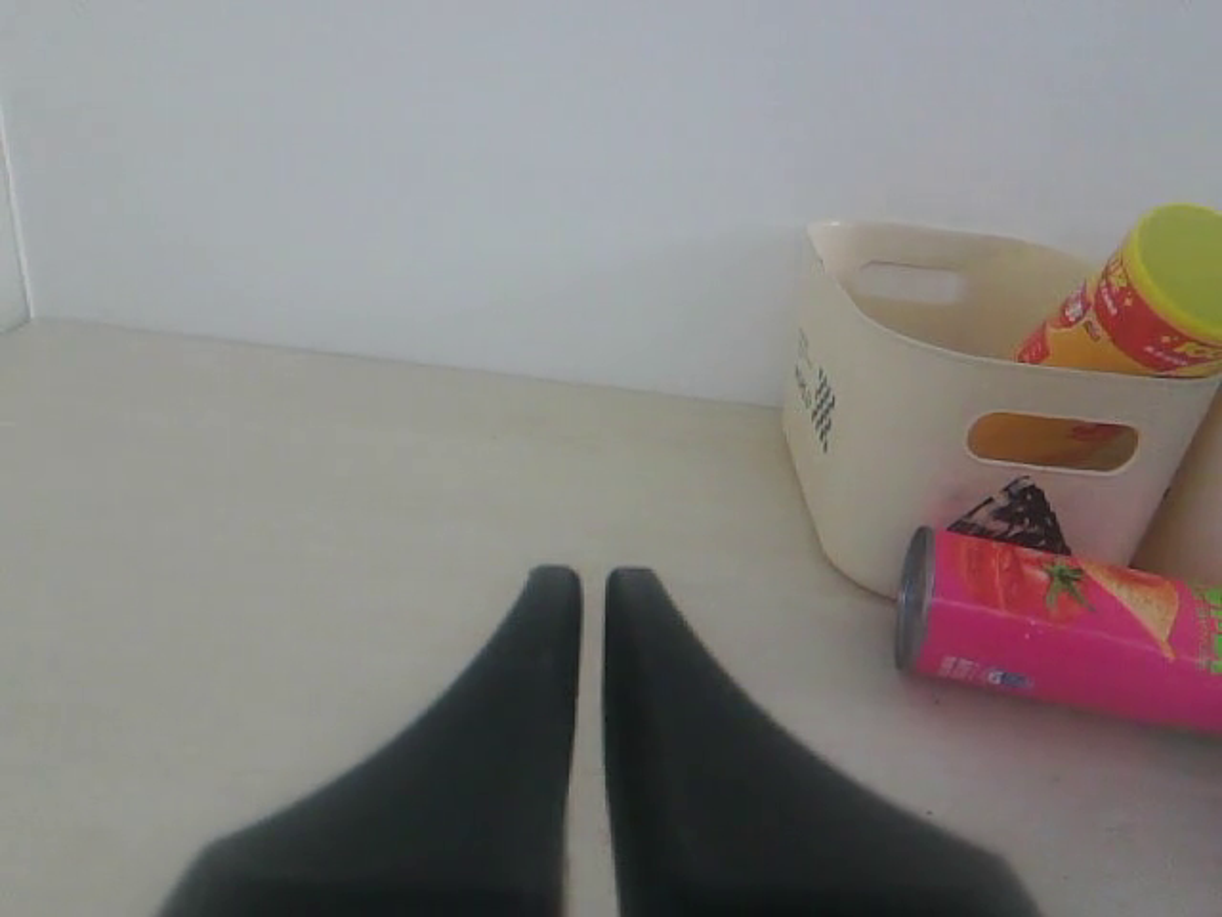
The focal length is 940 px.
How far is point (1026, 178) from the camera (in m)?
0.57
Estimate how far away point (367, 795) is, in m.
0.07
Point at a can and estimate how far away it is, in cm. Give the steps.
Location: (1007, 619)
Endpoints: (1051, 701), (1080, 559)
Size in pixels = √((1080 − 1051)² + (701 − 559)²) = 145 px
Physical size ≈ 5.4 cm
Distance = focal length × physical size ÷ size in pixels = 940 × 5.4 ÷ 145 = 35.0 cm
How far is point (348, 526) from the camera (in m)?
0.47
